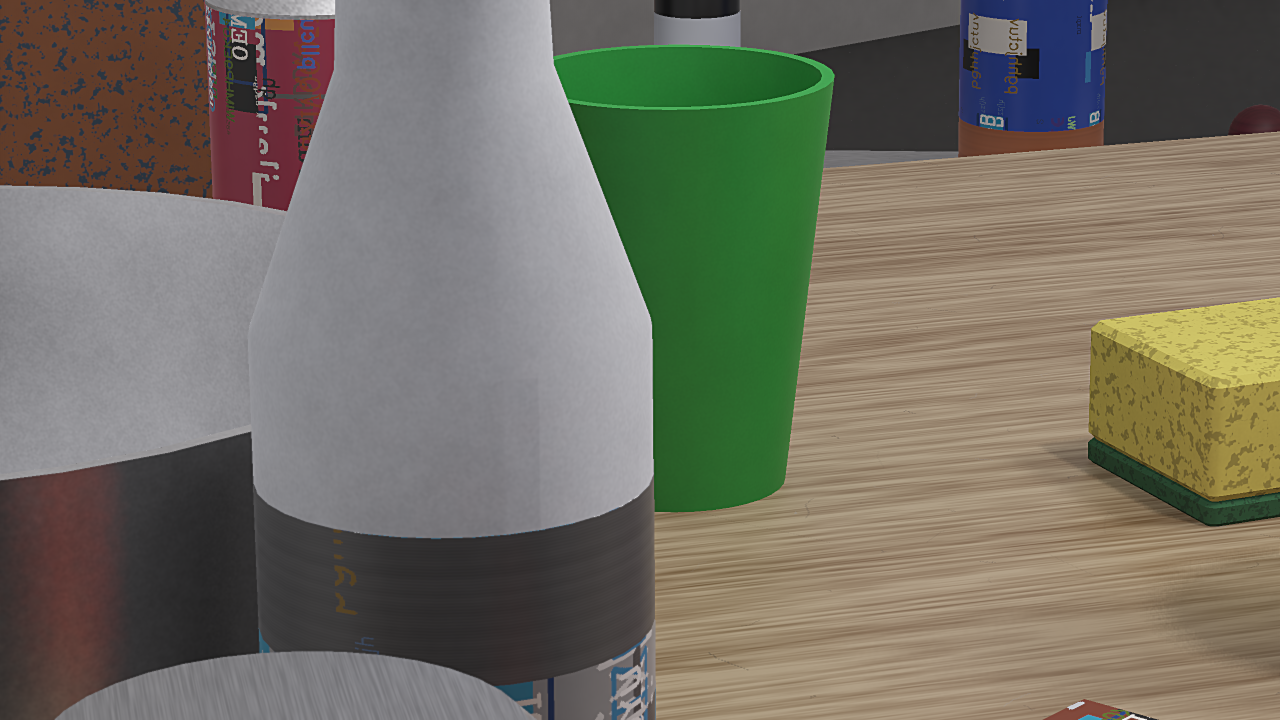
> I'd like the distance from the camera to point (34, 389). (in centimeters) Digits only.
74.0
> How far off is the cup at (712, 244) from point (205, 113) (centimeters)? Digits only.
296.4
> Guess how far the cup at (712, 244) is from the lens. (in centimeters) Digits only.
86.7
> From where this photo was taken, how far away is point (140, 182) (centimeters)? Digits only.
378.4
